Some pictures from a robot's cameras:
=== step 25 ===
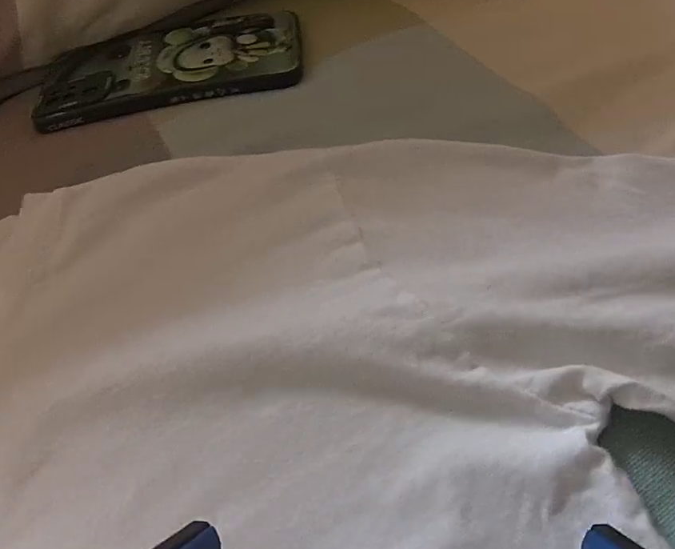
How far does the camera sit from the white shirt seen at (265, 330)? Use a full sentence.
From the lens, the white shirt seen at (265, 330) is about 0.21 m away.
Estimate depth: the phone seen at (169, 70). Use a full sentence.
The photo places the phone seen at (169, 70) at a depth of 0.32 m.
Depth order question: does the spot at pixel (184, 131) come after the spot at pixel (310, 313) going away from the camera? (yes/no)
yes
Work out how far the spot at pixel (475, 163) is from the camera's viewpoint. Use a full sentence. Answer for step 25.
Measured from the camera, the spot at pixel (475, 163) is 0.25 m away.
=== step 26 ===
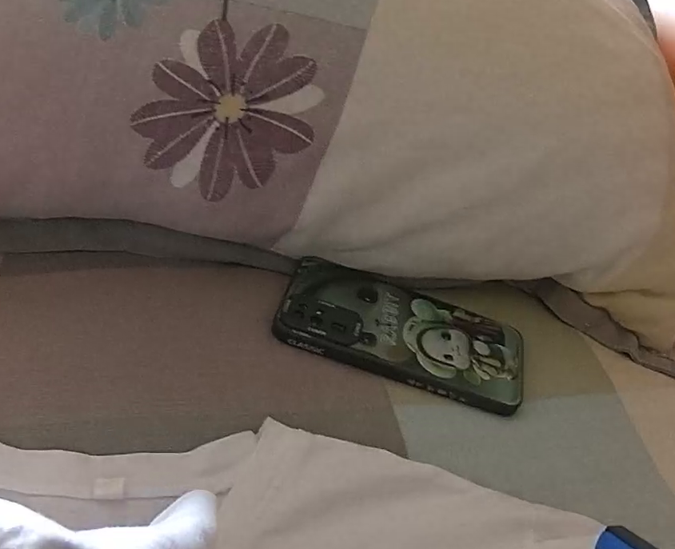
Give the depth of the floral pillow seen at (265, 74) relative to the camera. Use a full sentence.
The distance from the camera to the floral pillow seen at (265, 74) comes out to 0.33 m.
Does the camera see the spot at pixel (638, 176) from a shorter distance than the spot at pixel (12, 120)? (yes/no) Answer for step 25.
yes
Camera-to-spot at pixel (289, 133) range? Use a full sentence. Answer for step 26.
By my estimate, the spot at pixel (289, 133) is 0.34 m from the camera.
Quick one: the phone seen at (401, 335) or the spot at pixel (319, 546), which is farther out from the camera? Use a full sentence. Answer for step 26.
Seen from the camera, of the spot at pixel (319, 546) and the phone seen at (401, 335) the further one is the phone seen at (401, 335).
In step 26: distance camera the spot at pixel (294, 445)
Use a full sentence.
The spot at pixel (294, 445) is at a depth of 0.28 m.
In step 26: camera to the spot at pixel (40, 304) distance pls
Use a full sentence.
The spot at pixel (40, 304) appears at a camera distance of 0.33 m.
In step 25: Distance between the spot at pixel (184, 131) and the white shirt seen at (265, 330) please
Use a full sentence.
The distance separating the spot at pixel (184, 131) and the white shirt seen at (265, 330) is roughly 0.14 m.
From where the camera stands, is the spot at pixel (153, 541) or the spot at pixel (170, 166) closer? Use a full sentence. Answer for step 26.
The nearer to the camera, of the spot at pixel (153, 541) and the spot at pixel (170, 166), is the spot at pixel (153, 541).
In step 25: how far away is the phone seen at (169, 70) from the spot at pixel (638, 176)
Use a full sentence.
From the spot at pixel (638, 176) to the phone seen at (169, 70) it is 0.25 m.
